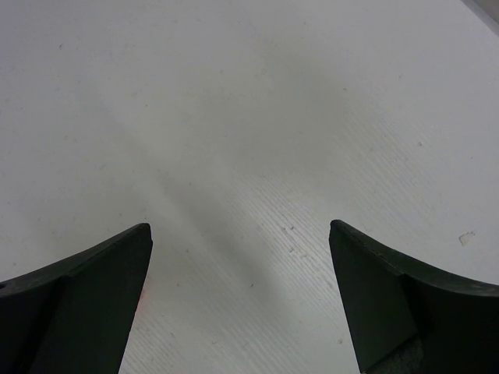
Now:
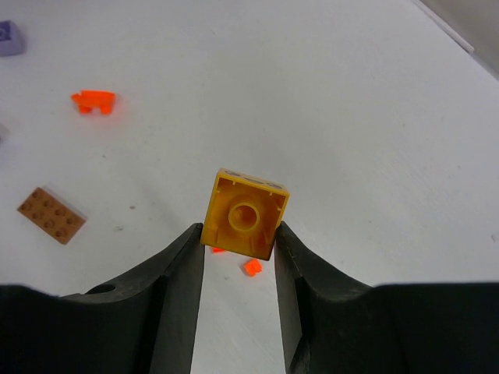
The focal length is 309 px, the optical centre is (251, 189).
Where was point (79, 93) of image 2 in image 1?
out of view
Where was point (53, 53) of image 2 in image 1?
out of view
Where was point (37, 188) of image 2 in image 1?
out of view
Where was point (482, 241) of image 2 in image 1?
[445, 246]
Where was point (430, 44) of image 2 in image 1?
out of view
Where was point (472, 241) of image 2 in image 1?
[432, 246]
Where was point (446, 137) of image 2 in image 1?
[403, 103]
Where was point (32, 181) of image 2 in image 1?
out of view
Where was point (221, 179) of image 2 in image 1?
moved
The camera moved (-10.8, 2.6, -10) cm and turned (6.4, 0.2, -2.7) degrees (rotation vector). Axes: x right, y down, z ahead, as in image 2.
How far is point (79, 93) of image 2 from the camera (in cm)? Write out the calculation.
Same point in image 1: out of view, so can't triangulate
Estimated depth ≈ 37.2 cm
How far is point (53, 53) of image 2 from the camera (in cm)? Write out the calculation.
Same point in image 1: out of view, so can't triangulate
Estimated depth ≈ 38.3 cm
